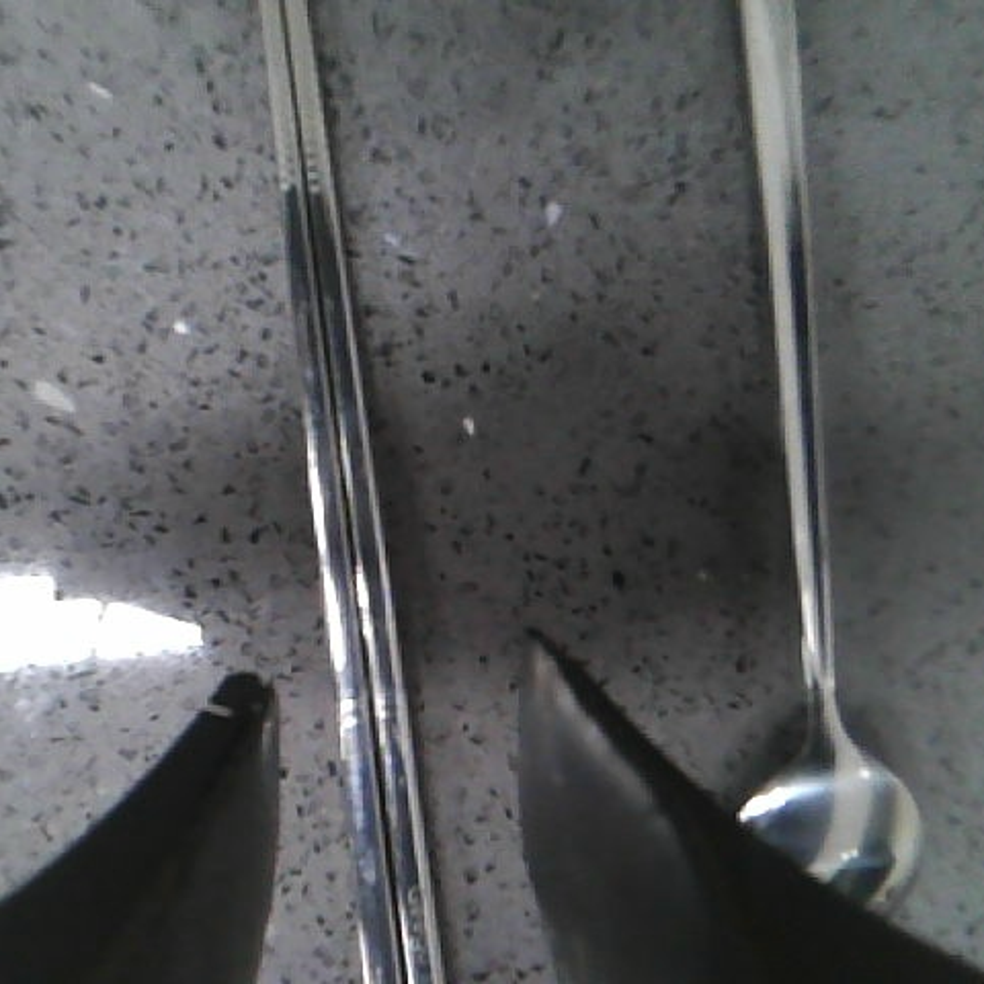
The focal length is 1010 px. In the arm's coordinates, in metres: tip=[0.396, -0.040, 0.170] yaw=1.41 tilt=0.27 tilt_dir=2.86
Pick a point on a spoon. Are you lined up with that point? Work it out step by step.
Spoon: pixel (835, 810)
Going straight down, the gripper lands at: (396, 627)
Gap right in the image: about 0.077 m
Gap up in the image: about -0.036 m
Image right, in the arm's axes = (cos(yaw), sin(yaw)) = (cos(1.41), sin(1.41)) = (0.160, 0.987)
Image up, in the arm's axes = (-sin(yaw), cos(yaw)) = (-0.987, 0.160)
Move = gap right * image right + gap up * image up = 0.077 * (0.160, 0.987) + (-0.036) * (-0.987, 0.160) = (0.048, 0.070) m
Goal = tip + move = (0.396, -0.040) + (0.048, 0.070) = (0.444, 0.030) m
Length of the move = sqrt(0.048^2 + 0.070^2) = 0.085 m
Lined up (within 0.02 m)? 0.085 >= 0.02, so no
